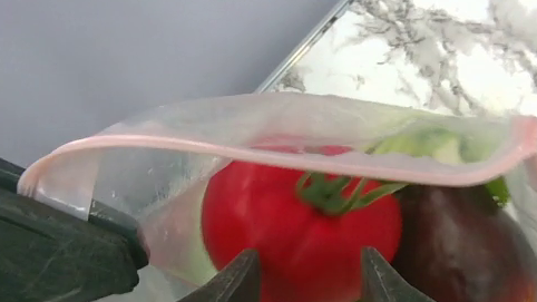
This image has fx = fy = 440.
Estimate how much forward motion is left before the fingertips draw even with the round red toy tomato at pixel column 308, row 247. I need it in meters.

0.010 m

